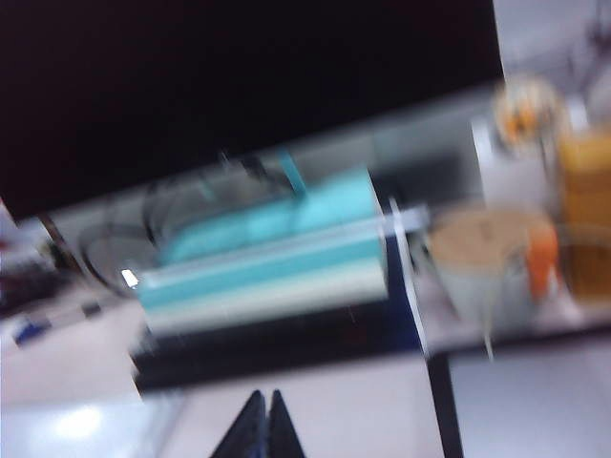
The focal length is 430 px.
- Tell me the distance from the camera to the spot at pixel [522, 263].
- The depth is 34.4 centimeters.
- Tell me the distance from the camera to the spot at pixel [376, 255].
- The depth is 41.2 centimeters.
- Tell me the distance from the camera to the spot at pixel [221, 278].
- The depth is 43.8 centimeters.
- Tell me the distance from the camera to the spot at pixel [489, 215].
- The depth is 40.8 centimeters.
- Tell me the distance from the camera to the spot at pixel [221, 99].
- The depth is 41.2 centimeters.
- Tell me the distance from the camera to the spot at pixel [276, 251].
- The depth is 43.6 centimeters.
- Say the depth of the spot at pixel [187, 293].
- Its depth is about 44.6 centimeters.
